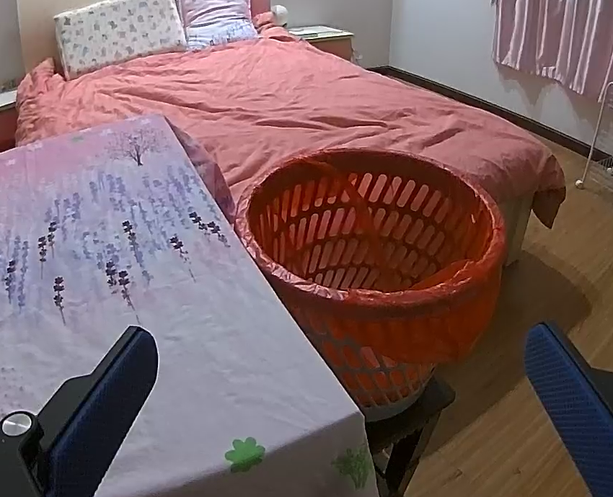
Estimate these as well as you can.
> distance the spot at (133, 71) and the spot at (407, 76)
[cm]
210
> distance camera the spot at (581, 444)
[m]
0.07
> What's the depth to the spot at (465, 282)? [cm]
35
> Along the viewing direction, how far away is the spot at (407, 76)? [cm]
314
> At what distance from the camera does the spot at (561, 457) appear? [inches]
34
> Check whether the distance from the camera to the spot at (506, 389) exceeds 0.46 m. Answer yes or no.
Yes.
